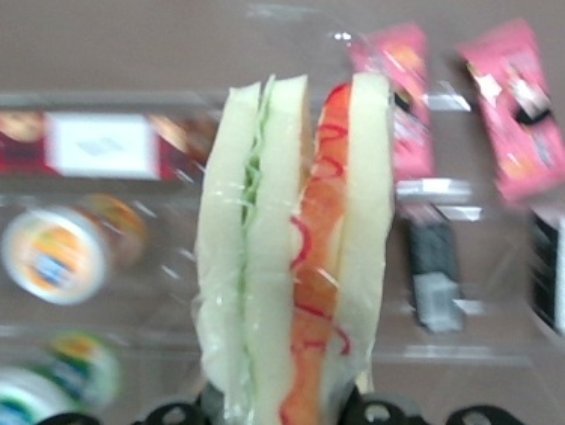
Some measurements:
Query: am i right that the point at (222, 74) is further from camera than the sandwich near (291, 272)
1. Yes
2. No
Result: 1
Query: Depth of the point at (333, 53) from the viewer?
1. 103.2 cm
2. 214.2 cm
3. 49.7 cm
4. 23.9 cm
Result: 3
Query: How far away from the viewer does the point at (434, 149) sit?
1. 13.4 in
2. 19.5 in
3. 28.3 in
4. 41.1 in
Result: 2
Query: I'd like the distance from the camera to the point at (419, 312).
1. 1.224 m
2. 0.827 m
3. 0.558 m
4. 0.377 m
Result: 4
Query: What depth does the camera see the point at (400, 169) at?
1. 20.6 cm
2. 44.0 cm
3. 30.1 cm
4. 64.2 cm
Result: 2
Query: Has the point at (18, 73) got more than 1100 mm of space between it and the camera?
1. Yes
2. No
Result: 2
